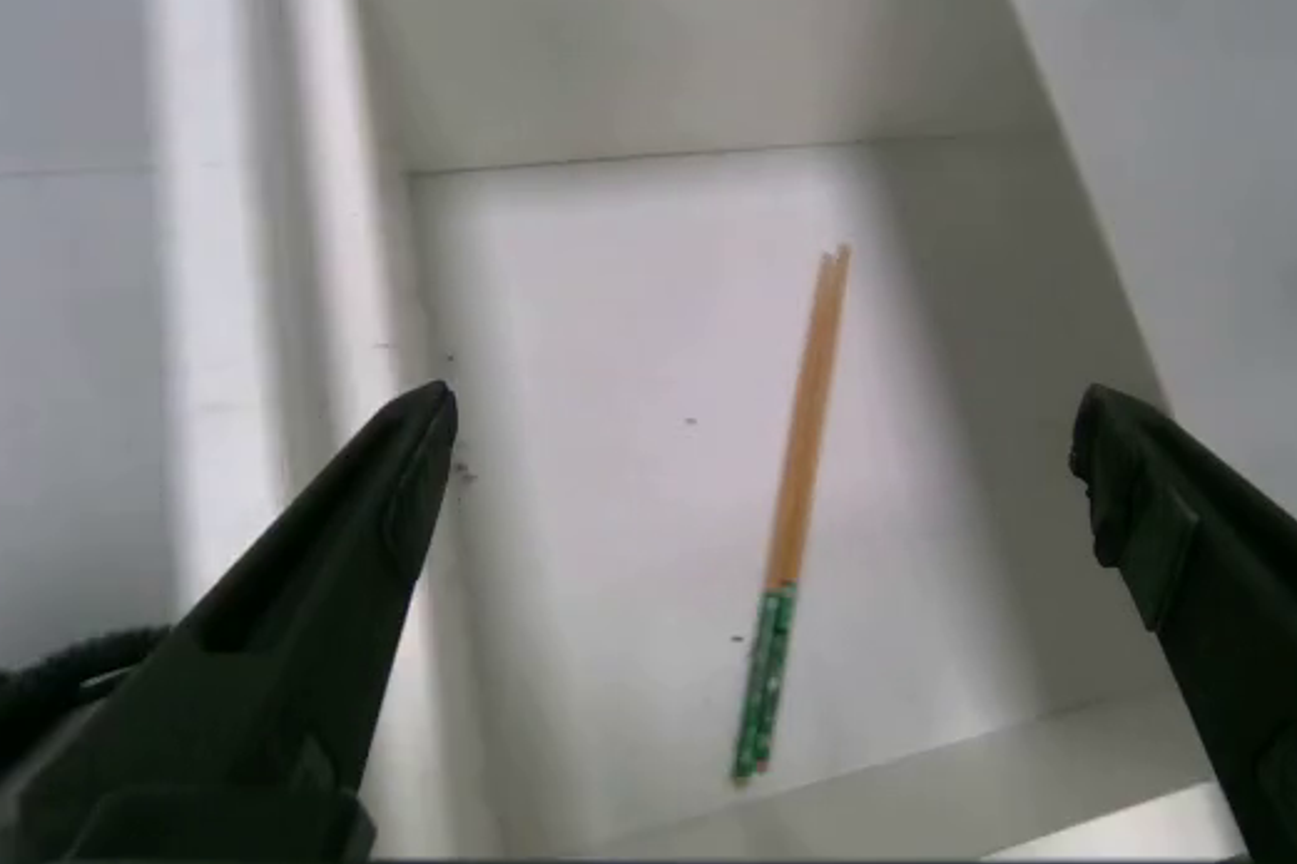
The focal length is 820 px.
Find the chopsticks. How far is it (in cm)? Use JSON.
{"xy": [790, 519], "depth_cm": 32.1}
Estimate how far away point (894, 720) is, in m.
0.31
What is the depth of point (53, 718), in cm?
42.2
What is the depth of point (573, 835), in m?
0.29
